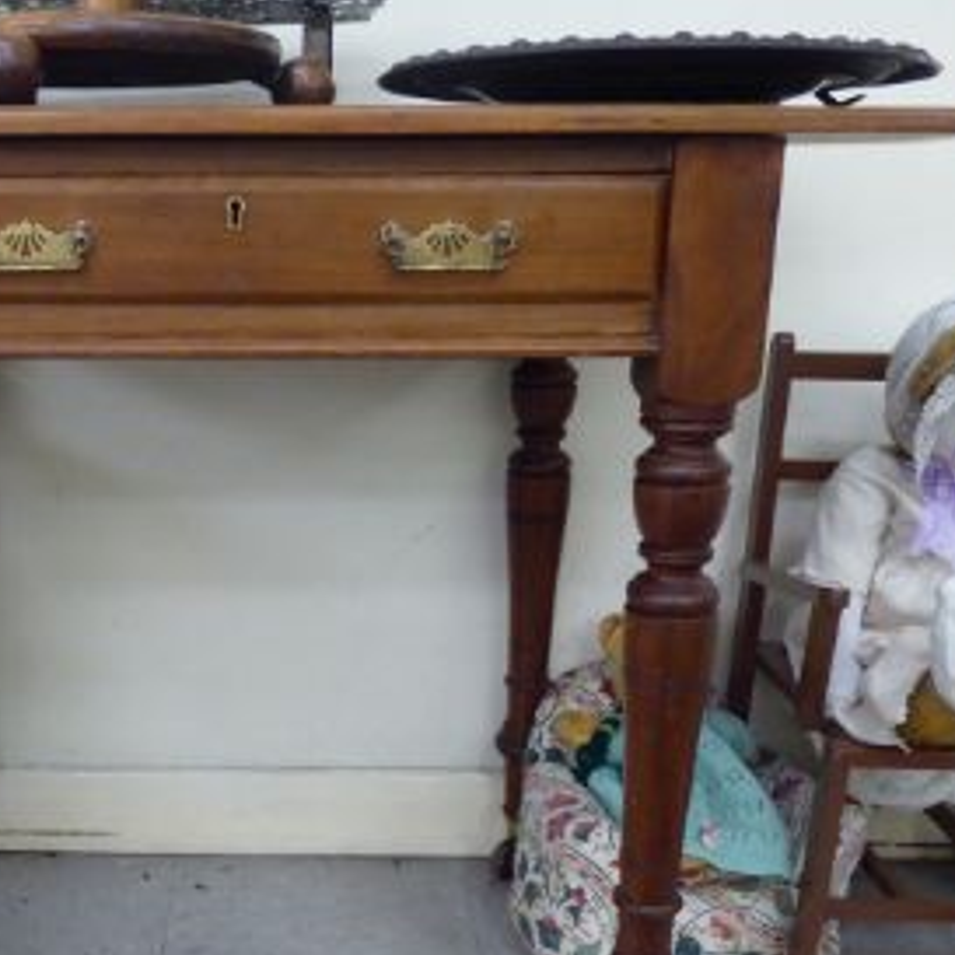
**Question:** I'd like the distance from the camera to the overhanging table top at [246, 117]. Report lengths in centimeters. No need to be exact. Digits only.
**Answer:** 126

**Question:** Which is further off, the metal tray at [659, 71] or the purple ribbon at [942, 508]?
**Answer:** purple ribbon

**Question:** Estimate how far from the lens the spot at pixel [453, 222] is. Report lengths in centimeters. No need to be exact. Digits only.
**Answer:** 130

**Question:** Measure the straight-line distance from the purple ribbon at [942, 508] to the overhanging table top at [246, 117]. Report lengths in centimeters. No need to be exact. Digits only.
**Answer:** 72

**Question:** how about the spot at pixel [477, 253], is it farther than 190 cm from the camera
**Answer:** no

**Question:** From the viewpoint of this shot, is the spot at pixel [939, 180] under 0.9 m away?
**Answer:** no

